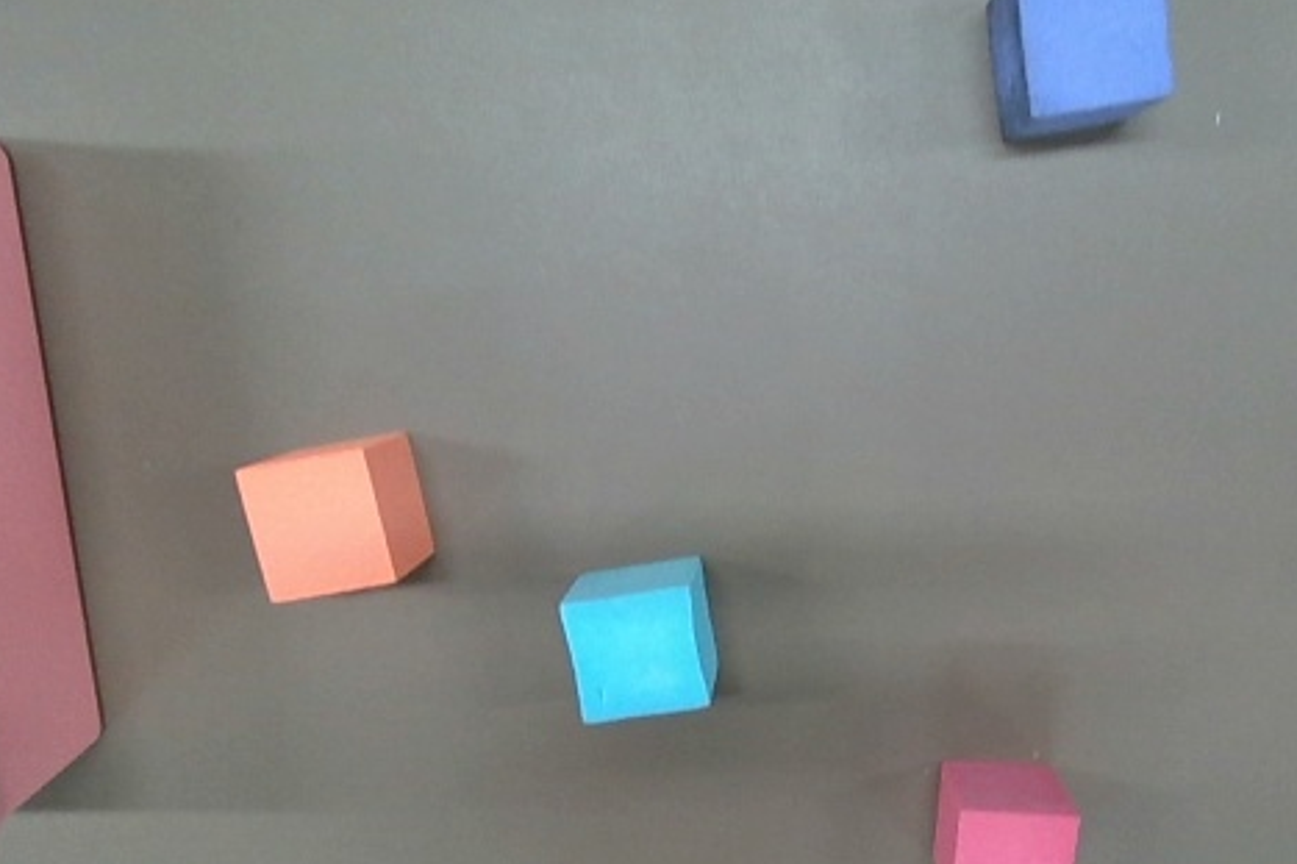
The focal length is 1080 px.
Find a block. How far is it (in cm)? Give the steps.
Pixel: (637, 623)
Opposite edges: (628, 569), (652, 714)
Span in pixels = √((652 - 628)² + (714 - 569)²) = 147 px
Physical span ≈ 7.0 cm
Depth = focal length · physical span / span in pixels = 1080 · 7.0 / 147 = 51.4 cm
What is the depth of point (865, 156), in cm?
49.5
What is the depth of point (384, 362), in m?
0.521
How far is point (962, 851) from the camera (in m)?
0.518
